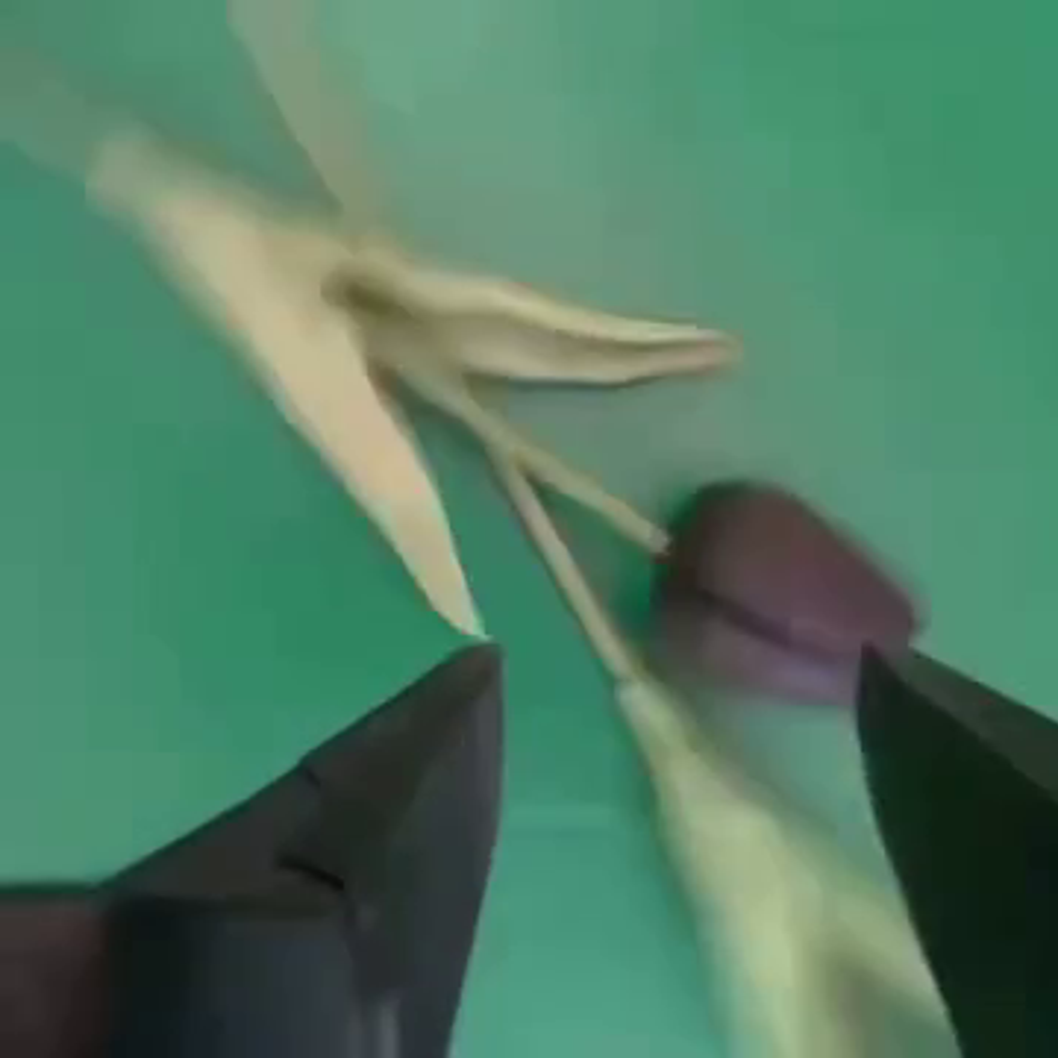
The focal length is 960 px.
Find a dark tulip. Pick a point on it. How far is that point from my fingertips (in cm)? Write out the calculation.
Where the fingertips would meet: at (691, 683), depth ≈ 10.9 cm
Dark tulip: at (774, 598), depth ≈ 17.9 cm
Ahead = object depth − fingertip depth = 17.9 − 10.9 = 7.0 cm
Right of the fingertips ≈ 2.2 cm
Down from the fingertips ≈ -0.4 cm
Straight-line distance = √(ahead² + right² + down²) = √(7.0² + 2.2² + (-0.4)²) = 7.3 cm
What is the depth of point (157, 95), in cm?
16.7
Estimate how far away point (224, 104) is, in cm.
16.9
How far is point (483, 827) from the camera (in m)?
0.092
